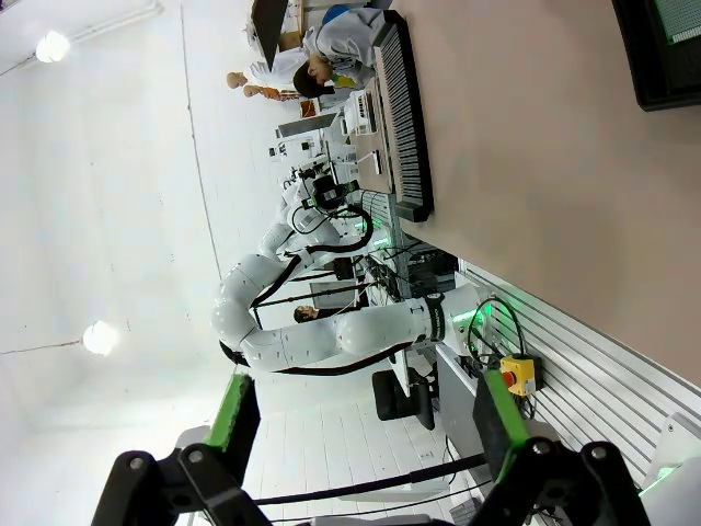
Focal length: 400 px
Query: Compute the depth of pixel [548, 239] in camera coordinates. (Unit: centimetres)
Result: 43.3 centimetres
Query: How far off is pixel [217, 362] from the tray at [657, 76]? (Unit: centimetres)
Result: 579.8 centimetres
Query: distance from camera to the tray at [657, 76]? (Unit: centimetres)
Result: 19.8 centimetres
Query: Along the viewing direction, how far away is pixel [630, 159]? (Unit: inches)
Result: 10.6 inches
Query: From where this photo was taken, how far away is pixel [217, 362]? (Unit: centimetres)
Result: 537.6 centimetres
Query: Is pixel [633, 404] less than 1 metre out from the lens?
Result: Yep
